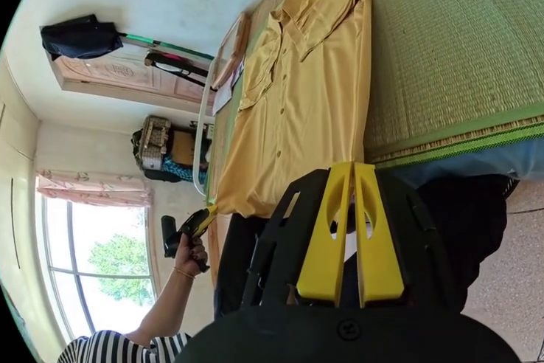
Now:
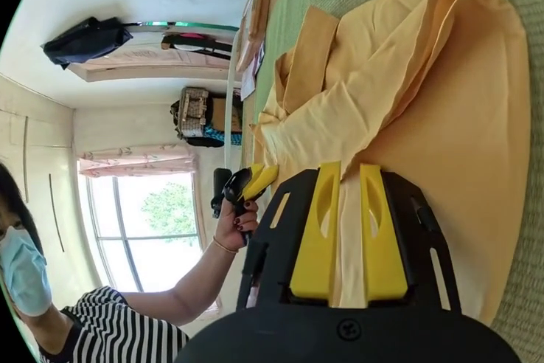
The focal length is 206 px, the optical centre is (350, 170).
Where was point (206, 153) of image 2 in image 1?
[162, 188]
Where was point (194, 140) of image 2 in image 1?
[151, 173]
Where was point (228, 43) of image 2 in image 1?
[204, 68]
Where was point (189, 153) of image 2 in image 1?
[145, 186]
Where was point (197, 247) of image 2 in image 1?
[149, 288]
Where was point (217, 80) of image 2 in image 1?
[181, 111]
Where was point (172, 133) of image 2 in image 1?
[131, 163]
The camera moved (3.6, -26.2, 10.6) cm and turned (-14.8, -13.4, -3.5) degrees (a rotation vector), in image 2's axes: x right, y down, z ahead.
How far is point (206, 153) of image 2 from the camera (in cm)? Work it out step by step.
In image 1: (162, 188)
Lens distortion: too large to triangulate
Depth by eye: about 243.3 cm
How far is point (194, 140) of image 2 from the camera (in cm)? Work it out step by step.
In image 1: (151, 173)
Lens distortion: too large to triangulate
Depth by eye: about 211.5 cm
